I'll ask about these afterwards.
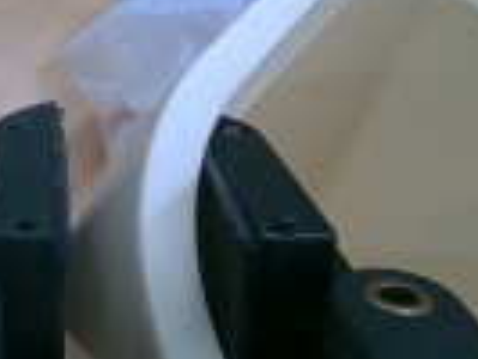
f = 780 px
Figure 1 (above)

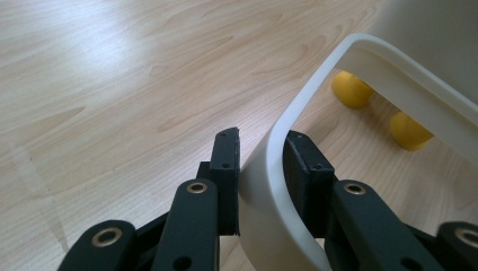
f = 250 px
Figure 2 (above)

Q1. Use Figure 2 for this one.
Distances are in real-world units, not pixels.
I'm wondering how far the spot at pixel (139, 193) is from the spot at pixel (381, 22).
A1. around 22.5 cm

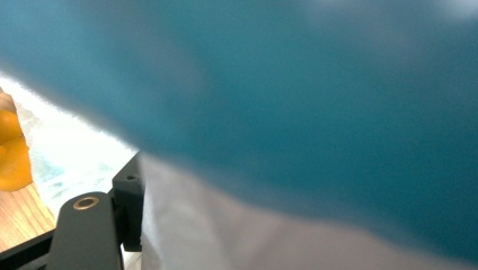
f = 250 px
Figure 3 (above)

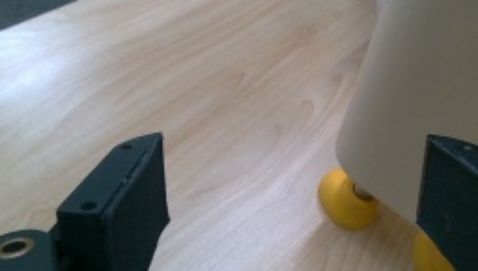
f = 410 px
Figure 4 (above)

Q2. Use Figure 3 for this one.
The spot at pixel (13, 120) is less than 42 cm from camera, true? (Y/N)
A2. Y

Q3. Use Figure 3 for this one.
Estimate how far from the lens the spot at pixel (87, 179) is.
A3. around 14.8 cm

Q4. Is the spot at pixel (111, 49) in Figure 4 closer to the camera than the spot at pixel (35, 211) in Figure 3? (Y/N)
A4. N

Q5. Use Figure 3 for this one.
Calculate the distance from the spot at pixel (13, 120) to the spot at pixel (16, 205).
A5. around 7.4 cm

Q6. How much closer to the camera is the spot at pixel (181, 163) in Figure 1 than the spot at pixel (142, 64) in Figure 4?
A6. 27.5 cm

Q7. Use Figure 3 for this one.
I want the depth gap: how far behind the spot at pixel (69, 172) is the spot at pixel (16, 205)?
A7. around 2.4 cm

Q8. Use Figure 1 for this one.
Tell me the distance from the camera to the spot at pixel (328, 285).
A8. around 8.1 cm

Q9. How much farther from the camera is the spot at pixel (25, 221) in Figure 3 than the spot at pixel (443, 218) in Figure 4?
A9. 7.7 cm

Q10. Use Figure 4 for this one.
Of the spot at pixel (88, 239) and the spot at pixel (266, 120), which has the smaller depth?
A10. the spot at pixel (88, 239)

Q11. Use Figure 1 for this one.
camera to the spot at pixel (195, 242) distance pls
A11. around 9.1 cm

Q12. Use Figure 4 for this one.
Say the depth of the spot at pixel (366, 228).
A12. around 27.9 cm

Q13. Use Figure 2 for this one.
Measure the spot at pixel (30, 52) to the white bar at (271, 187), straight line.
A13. around 25.6 cm

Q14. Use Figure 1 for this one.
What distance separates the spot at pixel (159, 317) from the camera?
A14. around 8.0 cm

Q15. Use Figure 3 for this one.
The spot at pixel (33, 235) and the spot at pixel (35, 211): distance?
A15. around 1.7 cm

